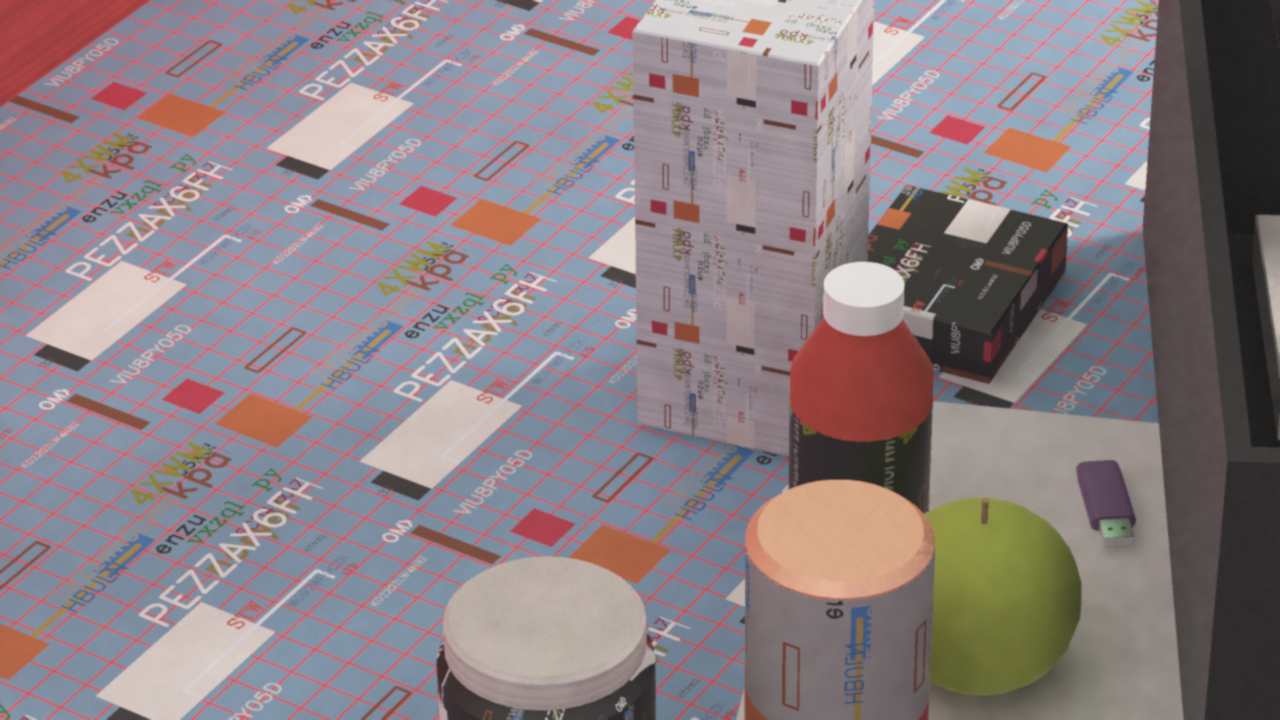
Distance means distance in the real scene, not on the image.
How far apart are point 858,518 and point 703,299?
0.225 metres

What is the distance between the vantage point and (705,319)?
1.653 metres

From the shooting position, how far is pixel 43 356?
1743 mm

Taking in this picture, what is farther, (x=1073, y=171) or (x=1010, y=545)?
(x=1073, y=171)

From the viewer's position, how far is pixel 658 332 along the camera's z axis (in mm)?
1666

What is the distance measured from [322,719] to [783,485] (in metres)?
0.227

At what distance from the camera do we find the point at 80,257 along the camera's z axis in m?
1.804

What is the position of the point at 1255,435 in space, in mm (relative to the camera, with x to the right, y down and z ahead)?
(250, 31, 1681)

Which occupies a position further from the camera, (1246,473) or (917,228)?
(917,228)

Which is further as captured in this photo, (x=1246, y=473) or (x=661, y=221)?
(x=661, y=221)

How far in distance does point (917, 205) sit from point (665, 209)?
188mm

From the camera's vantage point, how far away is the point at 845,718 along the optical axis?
1.445 metres

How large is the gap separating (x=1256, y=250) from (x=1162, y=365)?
10.3cm

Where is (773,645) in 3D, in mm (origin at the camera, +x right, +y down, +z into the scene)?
(46, 99, 1439)

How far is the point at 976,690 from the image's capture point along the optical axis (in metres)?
1.533

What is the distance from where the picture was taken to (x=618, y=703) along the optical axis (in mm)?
1418

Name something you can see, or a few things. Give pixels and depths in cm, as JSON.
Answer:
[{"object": "jar", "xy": [546, 646], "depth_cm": 141.5}, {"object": "plug", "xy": [1107, 501], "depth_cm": 163.9}]

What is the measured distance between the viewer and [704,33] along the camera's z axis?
158.5cm
